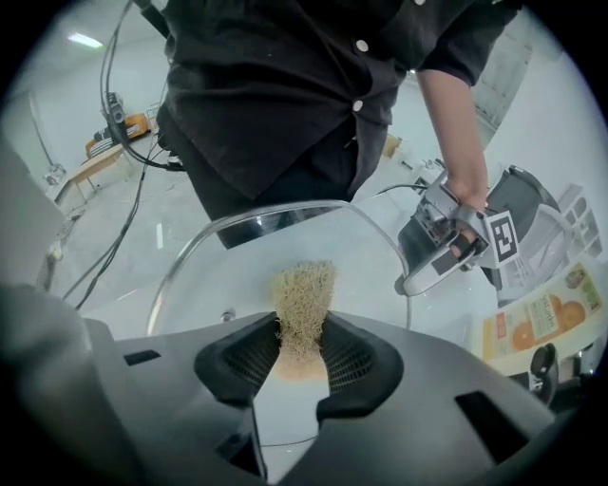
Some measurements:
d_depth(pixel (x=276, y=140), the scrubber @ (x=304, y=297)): 3.2 cm
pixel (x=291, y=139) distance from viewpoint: 12.2 cm
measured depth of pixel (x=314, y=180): 18.2 cm
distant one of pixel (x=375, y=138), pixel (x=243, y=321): pixel (x=375, y=138)
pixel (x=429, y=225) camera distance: 16.2 cm
